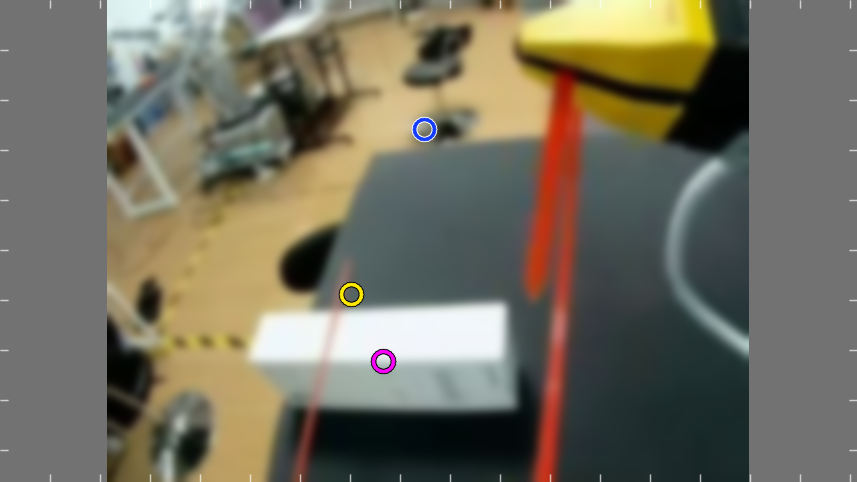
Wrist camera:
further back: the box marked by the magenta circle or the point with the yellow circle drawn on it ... point with the yellow circle drawn on it
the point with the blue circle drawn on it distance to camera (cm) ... 256
